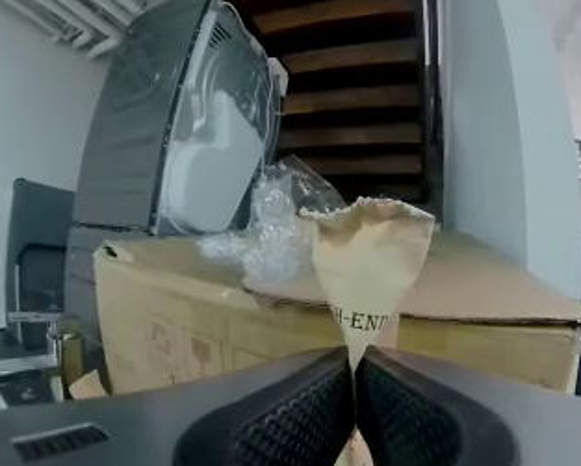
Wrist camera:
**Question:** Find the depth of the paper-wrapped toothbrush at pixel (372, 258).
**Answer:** Approximately 9.3 cm.

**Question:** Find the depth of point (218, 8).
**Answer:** Approximately 78.8 cm.

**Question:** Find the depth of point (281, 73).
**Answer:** Approximately 116.1 cm.

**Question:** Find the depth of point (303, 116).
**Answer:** Approximately 183.3 cm.

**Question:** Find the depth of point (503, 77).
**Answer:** Approximately 36.3 cm.

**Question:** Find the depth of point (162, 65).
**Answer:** Approximately 78.5 cm.

